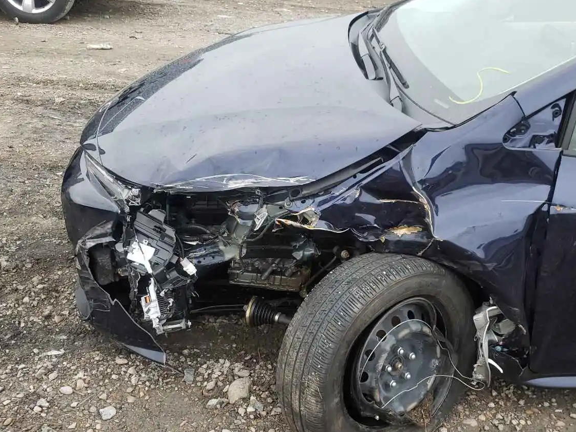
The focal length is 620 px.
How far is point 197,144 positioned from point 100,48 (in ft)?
15.0

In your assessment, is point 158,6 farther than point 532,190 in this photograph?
Yes

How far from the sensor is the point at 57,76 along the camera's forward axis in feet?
18.1

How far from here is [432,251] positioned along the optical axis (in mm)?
2046

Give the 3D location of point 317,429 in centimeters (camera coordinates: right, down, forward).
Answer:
(10, 71, 201)

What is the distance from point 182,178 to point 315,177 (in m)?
0.46

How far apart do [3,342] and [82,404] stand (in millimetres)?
539

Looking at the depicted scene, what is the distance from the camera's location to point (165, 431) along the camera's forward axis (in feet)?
7.73

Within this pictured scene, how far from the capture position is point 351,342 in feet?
6.49

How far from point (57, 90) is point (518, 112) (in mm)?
4242

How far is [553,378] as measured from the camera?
225 cm

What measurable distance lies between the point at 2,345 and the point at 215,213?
1147mm

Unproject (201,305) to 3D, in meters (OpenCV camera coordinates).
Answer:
(-0.38, 0.40, 2.72)

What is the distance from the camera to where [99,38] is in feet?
21.7

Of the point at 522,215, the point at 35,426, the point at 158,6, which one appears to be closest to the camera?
the point at 522,215

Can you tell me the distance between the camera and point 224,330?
2.86m

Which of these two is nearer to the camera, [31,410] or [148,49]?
[31,410]

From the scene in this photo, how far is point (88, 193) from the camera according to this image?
244 centimetres

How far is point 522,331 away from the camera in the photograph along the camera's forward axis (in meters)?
2.13

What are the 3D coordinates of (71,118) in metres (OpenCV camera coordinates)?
(-1.61, -0.72, 4.75)

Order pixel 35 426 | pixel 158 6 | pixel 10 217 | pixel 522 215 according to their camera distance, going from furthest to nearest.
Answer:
pixel 158 6
pixel 10 217
pixel 35 426
pixel 522 215

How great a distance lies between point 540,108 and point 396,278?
717 mm

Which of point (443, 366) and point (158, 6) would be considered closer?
point (443, 366)
